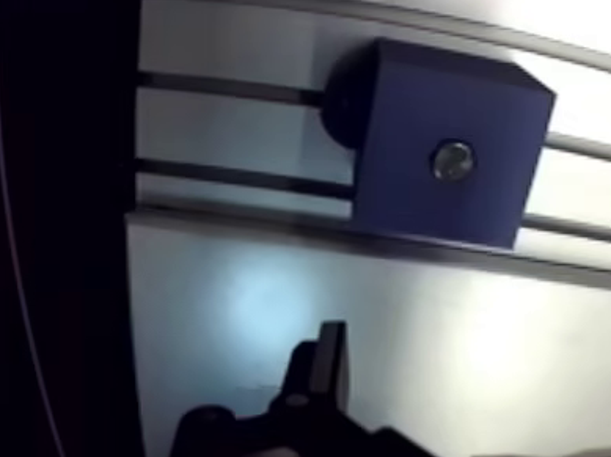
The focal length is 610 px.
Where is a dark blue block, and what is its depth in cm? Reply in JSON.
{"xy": [446, 96], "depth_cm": 23.7}
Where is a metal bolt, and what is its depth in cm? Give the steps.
Pixel: (453, 156)
Edge pixels: (432, 161), (475, 161)
Span in the image = 475 - 432 = 43 px
True span ≈ 1.8 cm
Depth = focal length × true span / span in the image = 610 × 1.8 / 43 = 25.5 cm
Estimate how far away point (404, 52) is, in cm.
25.6
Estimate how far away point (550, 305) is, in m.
0.361
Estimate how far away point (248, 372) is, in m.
0.374
